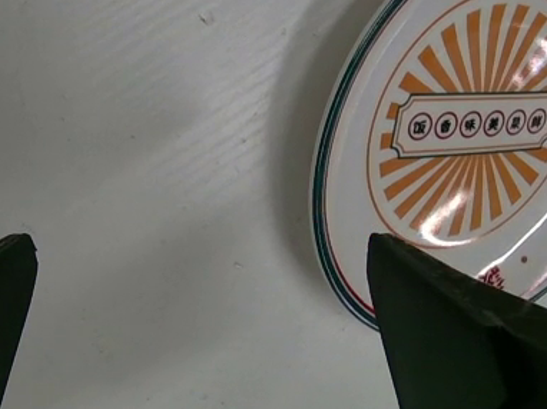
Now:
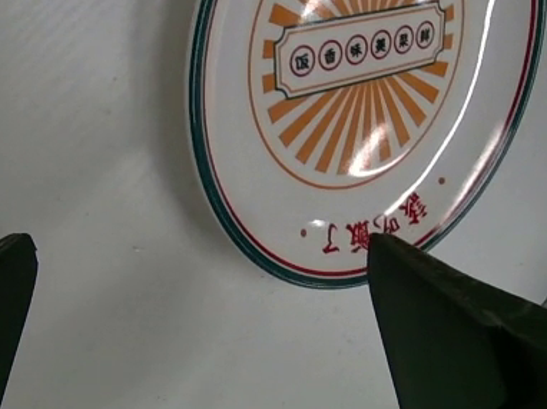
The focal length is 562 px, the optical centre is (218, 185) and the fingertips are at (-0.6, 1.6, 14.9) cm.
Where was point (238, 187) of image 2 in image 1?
[340, 229]
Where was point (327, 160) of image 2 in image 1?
[421, 220]
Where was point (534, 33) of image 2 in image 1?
out of view
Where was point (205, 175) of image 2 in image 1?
[317, 212]
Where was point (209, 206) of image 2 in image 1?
[314, 241]
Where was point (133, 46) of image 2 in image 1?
[277, 89]
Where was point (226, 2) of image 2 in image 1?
[369, 64]
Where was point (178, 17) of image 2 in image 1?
[319, 71]
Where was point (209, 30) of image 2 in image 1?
[351, 85]
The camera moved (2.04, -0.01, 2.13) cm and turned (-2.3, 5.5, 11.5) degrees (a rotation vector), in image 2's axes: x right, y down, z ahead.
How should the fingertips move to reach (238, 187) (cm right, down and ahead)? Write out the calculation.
Match in image 1: (340, 229)
Lens distortion: small
Without the rotation = (340, 229) rotated by (2.3, -5.5, -11.5) degrees = (289, 187)
Shift in x = 289 - 238 = 51 px
Pixels from centre = 289 - 218 = 71 px
Depth = (focal length * move right - pixels from centre * move ahead) / shift = (562 * 2.04 - 71 * 2.13) / 51 = (1146.48 - 151.23) / 51 = 995.25 / 51 = 19.5 cm
Right of the camera = (x - centre x) * depth / focal length = (238 - 218) * 19.5 / 562 = 0.7 cm
Down from the camera = (y - centre y) * depth / focal length = (187 - 185) * 19.5 / 562 = 0.1 cm
From the fingertips = (right, down, depth) - fingertips = (0.7, 0.1, 19.5) - (-0.6, 1.6, 14.9) = (1.3, -1.5, 4.6) cm
Between the fingers? no
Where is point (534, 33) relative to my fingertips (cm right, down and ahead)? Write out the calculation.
Match in image 1: out of view, so can't triangulate
Estimated depth ≈ 25.3 cm
Right of the camera ≈ 14.4 cm
Down from the camera ≈ -6.9 cm
From the fingertips = (right, down, depth) - fingertips = (14.4, -6.9, 25.3) - (-0.6, 1.6, 14.9) = (15.0, -8.5, 10.4) cm
Between the fingers? no
